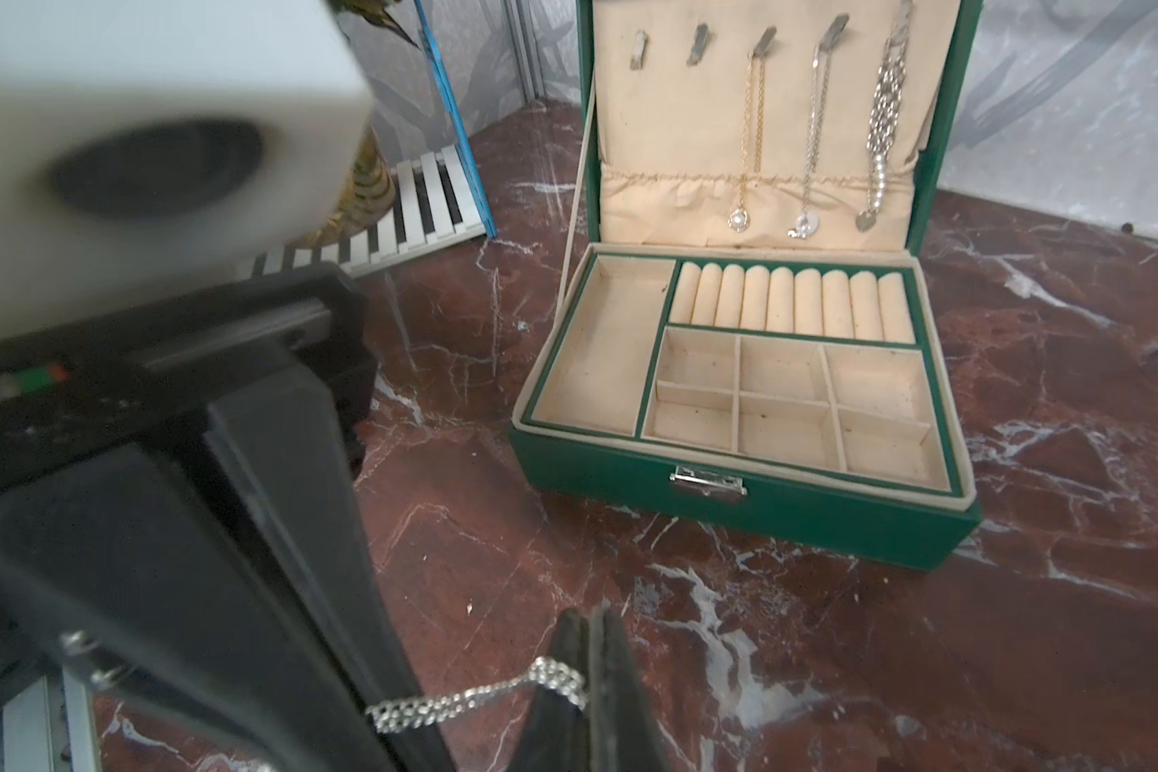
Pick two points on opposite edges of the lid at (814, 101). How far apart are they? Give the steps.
Physical span ≈ 22.7 cm
Edge pixels: (596, 101), (956, 101)
Span in pixels = 956 - 596 = 360 px
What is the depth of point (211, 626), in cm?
7.2
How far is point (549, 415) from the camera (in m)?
0.278
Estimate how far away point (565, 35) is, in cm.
70.5
